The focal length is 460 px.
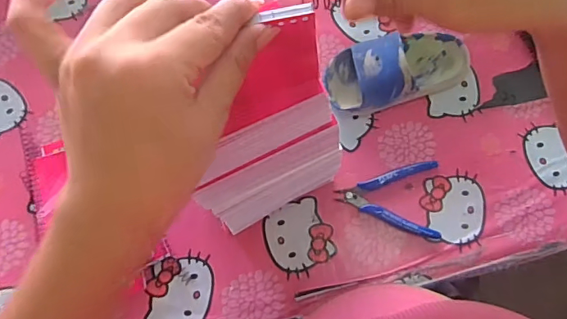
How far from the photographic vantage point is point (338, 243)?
0.514m

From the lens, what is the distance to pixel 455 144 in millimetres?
527

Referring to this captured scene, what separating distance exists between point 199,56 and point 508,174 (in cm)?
43.3

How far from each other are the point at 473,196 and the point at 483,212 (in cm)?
2.0

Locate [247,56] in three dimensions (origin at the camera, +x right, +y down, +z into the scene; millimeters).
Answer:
(-17, -52, 234)

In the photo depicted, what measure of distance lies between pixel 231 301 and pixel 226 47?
35.8 centimetres

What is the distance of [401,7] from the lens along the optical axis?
0.737 feet

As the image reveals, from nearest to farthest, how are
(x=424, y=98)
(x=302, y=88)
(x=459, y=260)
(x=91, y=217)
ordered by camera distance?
(x=91, y=217), (x=302, y=88), (x=459, y=260), (x=424, y=98)

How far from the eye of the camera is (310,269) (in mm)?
510

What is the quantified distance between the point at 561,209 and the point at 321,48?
346 mm

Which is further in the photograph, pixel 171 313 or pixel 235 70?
pixel 171 313

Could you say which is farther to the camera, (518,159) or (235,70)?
(518,159)

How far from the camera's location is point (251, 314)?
1.654ft

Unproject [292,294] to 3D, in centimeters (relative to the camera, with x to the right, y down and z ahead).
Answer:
(1.2, 14.7, 50.3)

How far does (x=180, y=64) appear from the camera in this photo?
0.640ft

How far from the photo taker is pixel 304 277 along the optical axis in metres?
0.508

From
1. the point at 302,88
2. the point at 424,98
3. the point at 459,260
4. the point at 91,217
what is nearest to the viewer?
the point at 91,217

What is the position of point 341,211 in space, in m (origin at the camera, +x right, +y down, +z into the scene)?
(0.067, 0.059, 0.520)

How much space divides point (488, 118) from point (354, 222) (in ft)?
0.684

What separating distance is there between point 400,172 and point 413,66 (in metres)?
0.135

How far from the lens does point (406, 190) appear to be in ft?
1.704

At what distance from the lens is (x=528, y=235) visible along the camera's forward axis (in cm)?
48.6
